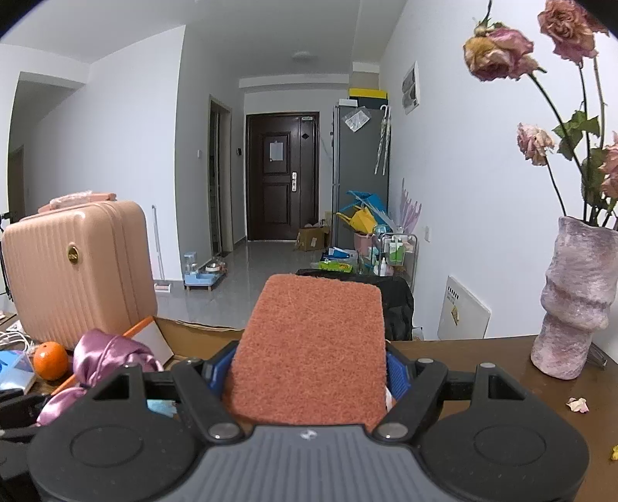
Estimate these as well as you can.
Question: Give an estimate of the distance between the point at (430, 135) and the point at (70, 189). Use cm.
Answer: about 354.3cm

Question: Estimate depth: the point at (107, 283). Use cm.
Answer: about 32.0cm

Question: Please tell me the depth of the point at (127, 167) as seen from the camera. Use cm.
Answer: about 224.3cm

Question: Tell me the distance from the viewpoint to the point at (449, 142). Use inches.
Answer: about 47.0in

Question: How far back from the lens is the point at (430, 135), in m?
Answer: about 1.450m

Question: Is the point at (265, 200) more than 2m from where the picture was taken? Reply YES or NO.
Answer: YES

